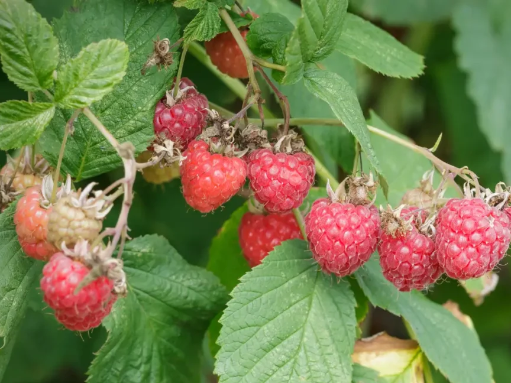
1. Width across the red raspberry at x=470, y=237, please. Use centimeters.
1.8 cm
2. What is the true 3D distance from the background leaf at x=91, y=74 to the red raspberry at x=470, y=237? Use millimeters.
94 mm
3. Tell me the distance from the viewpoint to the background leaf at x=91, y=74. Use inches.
8.6 in
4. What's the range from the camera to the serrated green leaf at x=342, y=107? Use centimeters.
23.5 cm
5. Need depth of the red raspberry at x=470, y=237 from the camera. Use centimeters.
23.0 cm
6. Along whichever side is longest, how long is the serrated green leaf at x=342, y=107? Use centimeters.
3.0 cm
